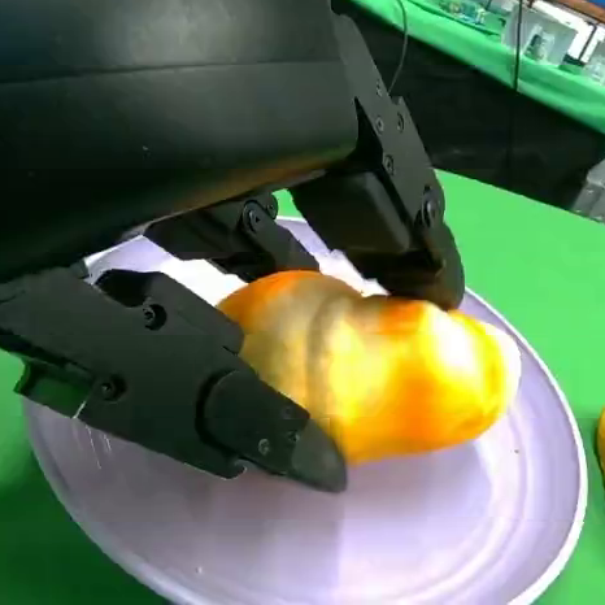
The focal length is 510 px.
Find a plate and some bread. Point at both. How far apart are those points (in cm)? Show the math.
Plate: pixel (474, 521), depth: about 17.5 cm
Bread: pixel (400, 377), depth: about 13.3 cm
Offset across the image: about 6.3 cm
Depth offset = 17.5 - 13.3 = 4.2 cm
Straight-line distance = sqrt(offset across the image^2 + depth offset^2) = sqrt(6.3^2 + 4.2^2) = 7.6 cm
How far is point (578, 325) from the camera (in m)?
0.33
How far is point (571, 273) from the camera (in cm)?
38.8
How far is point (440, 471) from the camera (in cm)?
18.9
